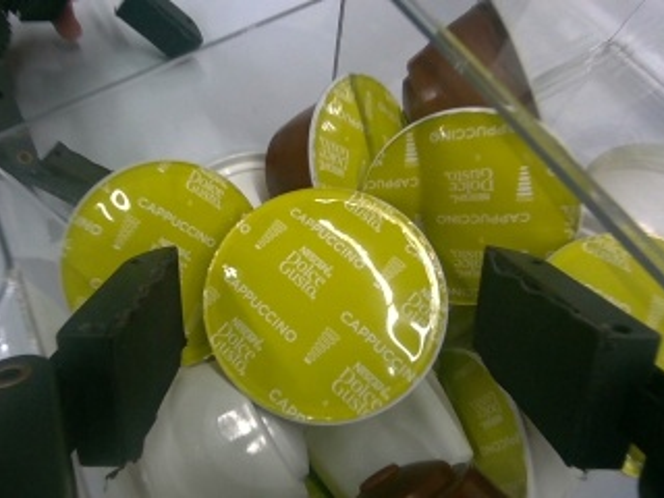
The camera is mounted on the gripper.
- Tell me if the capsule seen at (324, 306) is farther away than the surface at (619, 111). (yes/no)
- no
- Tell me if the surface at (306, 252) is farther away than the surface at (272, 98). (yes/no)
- no
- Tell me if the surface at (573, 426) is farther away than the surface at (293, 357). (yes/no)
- no
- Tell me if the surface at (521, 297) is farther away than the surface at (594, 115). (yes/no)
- no
